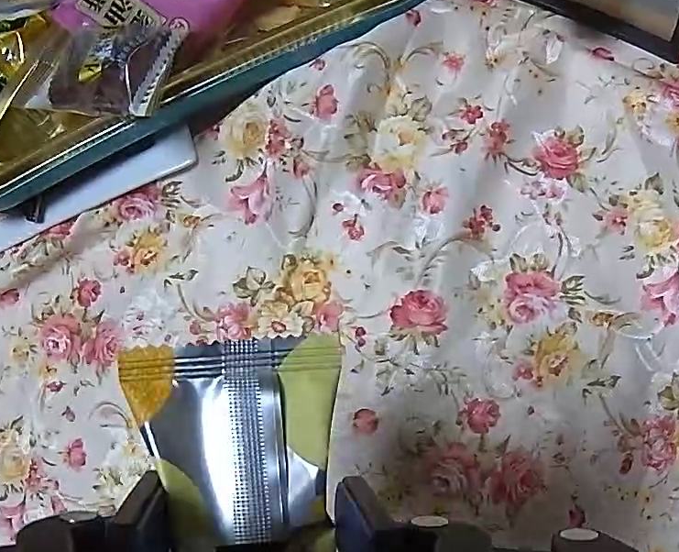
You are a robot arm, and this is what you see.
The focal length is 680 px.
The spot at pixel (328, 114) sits 331 millimetres from the camera.
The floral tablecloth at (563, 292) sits 308 millimetres from the camera.
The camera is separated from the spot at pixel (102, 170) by 357 millimetres.
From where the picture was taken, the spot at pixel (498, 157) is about 323 millimetres away.
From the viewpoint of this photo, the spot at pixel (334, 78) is 330 millimetres away.
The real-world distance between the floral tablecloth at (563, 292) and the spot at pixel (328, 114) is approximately 141 millimetres.
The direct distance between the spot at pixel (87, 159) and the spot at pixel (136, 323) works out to 91 millimetres.
